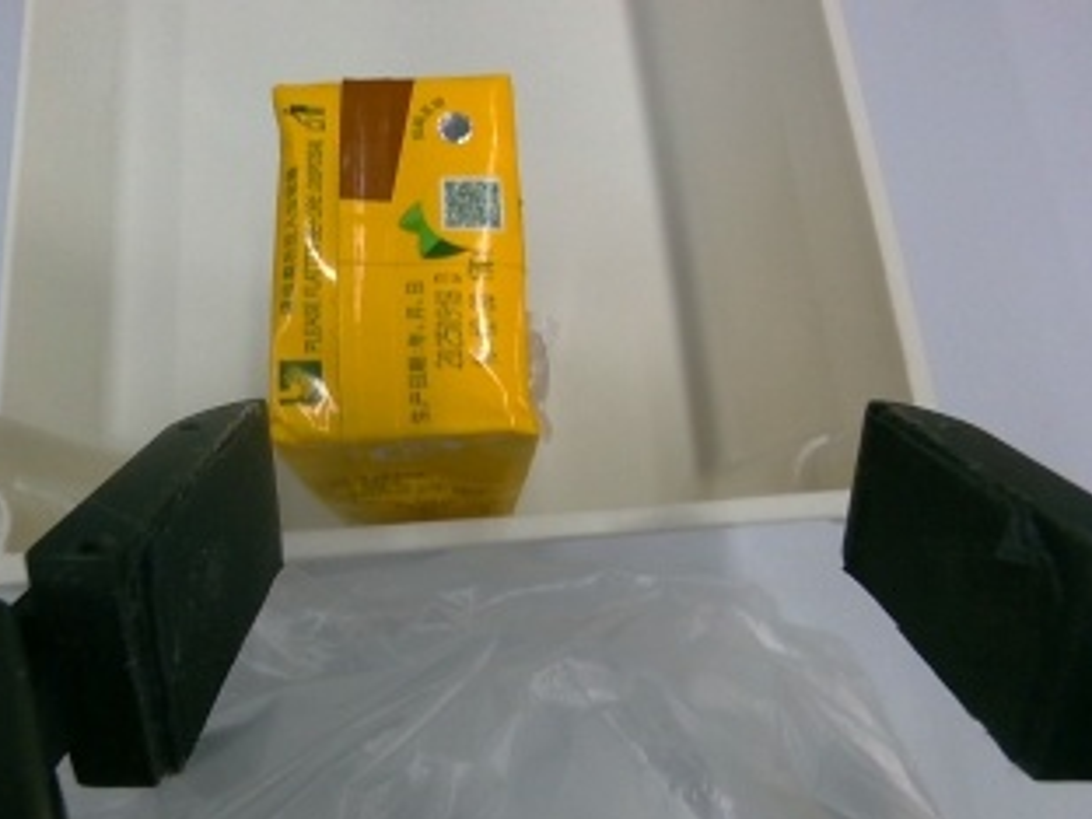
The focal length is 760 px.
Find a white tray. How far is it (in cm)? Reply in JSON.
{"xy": [719, 292], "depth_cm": 23.0}
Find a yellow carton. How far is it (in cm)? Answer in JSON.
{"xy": [404, 418], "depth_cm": 11.0}
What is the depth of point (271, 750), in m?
0.155
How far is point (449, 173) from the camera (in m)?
0.122
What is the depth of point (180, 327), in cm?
22.4
